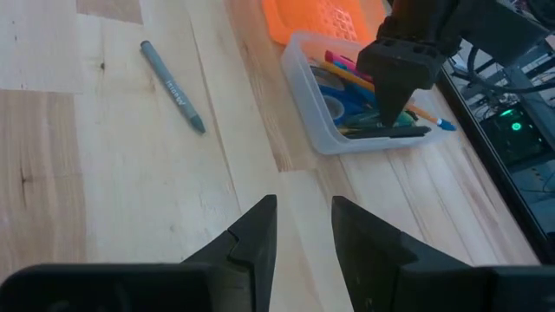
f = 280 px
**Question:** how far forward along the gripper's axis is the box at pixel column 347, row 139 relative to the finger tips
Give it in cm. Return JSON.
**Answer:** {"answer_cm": 14.8}

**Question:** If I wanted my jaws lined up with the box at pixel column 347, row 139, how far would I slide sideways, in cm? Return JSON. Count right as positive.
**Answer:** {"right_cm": 5.0}

